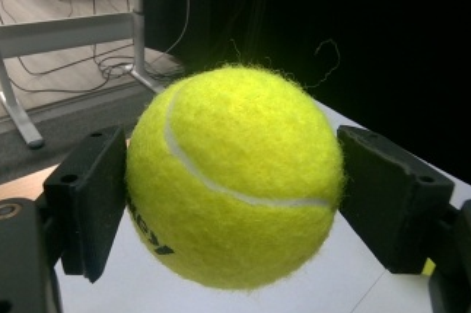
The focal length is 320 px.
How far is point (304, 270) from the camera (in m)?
0.358
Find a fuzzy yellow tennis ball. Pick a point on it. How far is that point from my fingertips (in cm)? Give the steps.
Where the fingertips would meet: at (223, 161), depth ≈ 10.8 cm
Fuzzy yellow tennis ball: at (234, 159), depth ≈ 6.3 cm
Forward = object depth - fingertip depth = 6.3 - 10.8 = -4.5 cm
Right of the fingertips ≈ 0.0 cm
Down from the fingertips ≈ 0.2 cm
Total distance = sqrt(forward^2 + right^2 + down^2) = sqrt((-4.5)^2 + 0.0^2 + 0.2^2) = 4.5 cm
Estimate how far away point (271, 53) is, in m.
1.537
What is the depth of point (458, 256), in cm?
6.6
